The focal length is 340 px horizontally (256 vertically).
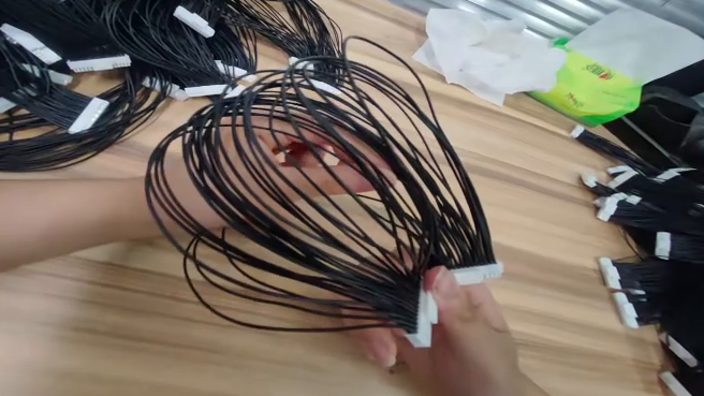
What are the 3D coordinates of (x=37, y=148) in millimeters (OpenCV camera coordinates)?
(-184, -37, 179)

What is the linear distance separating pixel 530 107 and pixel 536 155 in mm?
95

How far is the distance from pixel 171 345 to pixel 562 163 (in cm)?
41.3

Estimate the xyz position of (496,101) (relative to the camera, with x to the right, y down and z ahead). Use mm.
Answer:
(167, -148, 383)

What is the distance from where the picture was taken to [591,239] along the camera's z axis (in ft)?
1.199

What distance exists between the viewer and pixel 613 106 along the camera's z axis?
16.43 inches

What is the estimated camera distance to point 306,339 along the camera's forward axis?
0.702ft

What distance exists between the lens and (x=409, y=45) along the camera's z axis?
363 millimetres

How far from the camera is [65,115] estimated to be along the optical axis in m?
0.177

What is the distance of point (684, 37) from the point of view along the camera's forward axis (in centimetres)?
34.9

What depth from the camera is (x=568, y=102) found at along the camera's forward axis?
1.343 feet

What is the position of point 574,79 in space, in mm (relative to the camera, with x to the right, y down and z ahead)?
(272, -193, 408)

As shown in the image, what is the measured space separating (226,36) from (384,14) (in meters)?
0.223

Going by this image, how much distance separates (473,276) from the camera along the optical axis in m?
0.160

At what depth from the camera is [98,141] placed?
19.0 cm

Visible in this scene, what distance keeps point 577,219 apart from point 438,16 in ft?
1.031
